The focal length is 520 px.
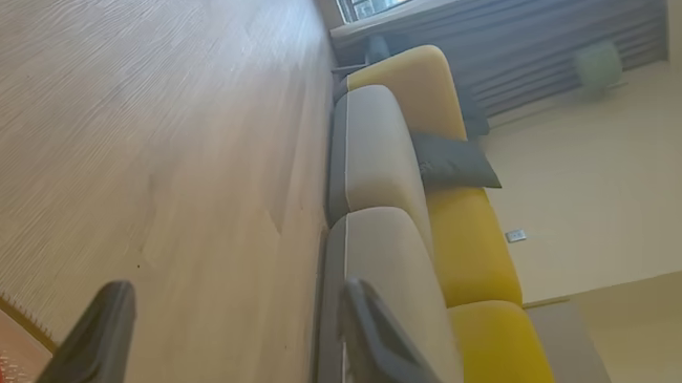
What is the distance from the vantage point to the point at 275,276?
1408 millimetres

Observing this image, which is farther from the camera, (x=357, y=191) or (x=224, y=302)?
(x=357, y=191)

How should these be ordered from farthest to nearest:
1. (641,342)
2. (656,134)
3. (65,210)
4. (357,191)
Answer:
(656,134) > (641,342) > (357,191) > (65,210)

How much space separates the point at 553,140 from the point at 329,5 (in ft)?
5.991

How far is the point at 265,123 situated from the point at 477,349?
1205 mm

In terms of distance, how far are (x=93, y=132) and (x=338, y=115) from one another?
209.9 cm

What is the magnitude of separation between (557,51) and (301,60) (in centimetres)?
230.5

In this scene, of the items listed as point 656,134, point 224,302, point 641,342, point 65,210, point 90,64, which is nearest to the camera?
point 65,210

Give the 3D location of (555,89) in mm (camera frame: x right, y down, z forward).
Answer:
(1579, -759, 4226)

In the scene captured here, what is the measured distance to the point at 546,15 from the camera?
3.977 metres

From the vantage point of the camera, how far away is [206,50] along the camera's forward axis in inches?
55.47

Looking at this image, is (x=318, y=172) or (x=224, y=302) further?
(x=318, y=172)

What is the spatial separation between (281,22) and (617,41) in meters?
2.774

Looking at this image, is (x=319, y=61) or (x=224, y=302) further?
(x=319, y=61)

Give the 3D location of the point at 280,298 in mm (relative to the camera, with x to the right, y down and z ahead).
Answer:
(-169, 295, 1391)

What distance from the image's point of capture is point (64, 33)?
808mm

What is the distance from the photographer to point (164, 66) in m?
1.131

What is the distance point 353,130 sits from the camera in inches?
103.00

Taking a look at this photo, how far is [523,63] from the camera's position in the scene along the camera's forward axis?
162.35 inches

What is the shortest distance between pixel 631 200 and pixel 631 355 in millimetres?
851

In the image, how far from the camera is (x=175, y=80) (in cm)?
116.6

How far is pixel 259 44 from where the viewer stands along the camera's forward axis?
197.5 centimetres

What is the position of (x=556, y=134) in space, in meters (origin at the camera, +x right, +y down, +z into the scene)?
(1.456, -0.384, 3.856)
